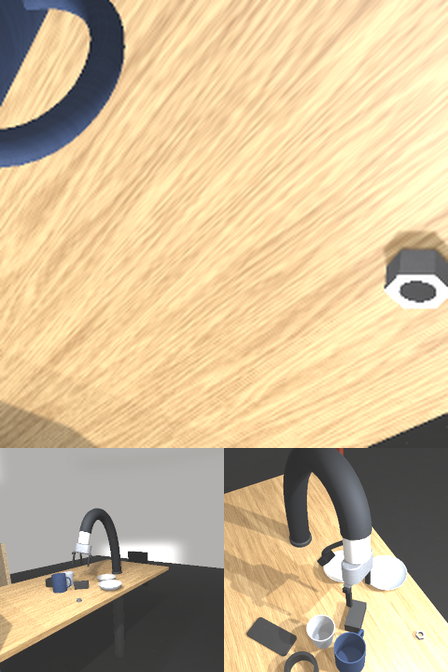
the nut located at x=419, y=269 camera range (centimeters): 35.3
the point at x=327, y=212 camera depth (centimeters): 35.2
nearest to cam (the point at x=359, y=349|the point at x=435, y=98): point at x=435, y=98
